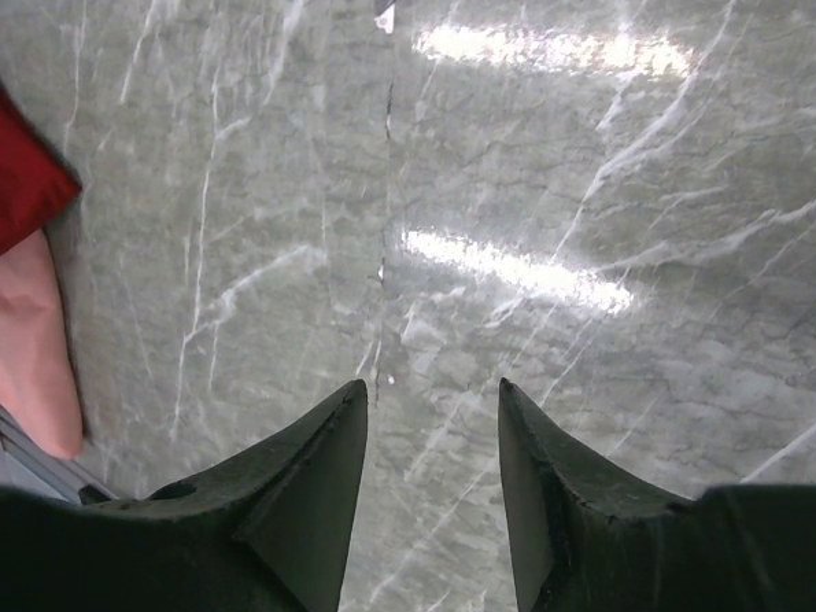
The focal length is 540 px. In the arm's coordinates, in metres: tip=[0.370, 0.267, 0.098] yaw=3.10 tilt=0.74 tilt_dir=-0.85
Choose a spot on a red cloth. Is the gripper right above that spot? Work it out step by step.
Red cloth: pixel (37, 188)
Where the gripper would land: (548, 310)
Offset right in the image ~ -0.363 m
Offset up in the image ~ 0.028 m
Image right, in the arm's axes = (cos(yaw), sin(yaw)) = (cos(3.10), sin(3.10)) = (-0.999, 0.042)
Image up, in the arm's axes = (-sin(yaw), cos(yaw)) = (-0.042, -0.999)
Move = offset right * image right + offset up * image up = -0.363 * (-0.999, 0.042) + 0.028 * (-0.042, -0.999) = (0.361, -0.043) m
Target = tip + move = (0.370, 0.267) + (0.361, -0.043) = (0.731, 0.224) m
Length of the move = sqrt(0.361**2 + (-0.043)**2) = 0.364 m
Lined up (within 0.02 m)? 0.364 >= 0.02, so no
